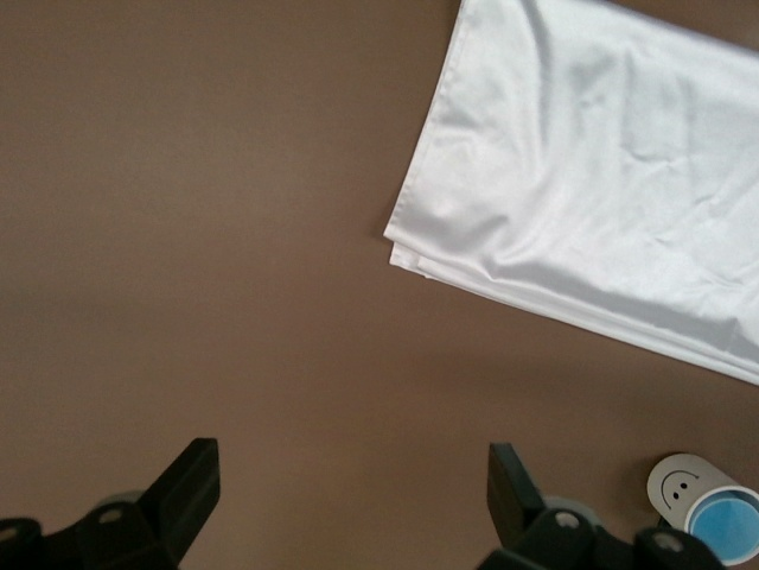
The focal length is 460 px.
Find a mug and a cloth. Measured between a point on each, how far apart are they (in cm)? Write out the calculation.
Mug: pixel (702, 499), depth ≈ 49.5 cm
Cloth: pixel (592, 178), depth ≈ 53.5 cm
Difference across the image ≈ 37.2 cm
Depth difference = 53.5 - 49.5 = 4.0 cm
Total distance = sqrt(difference across the image^2 + depth difference^2) = sqrt(37.2^2 + 4.0^2) = 37.4 cm
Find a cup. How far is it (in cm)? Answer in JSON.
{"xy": [726, 526], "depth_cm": 50.1}
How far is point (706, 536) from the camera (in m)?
0.50
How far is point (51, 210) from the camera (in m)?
0.55
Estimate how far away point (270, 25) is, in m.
0.52
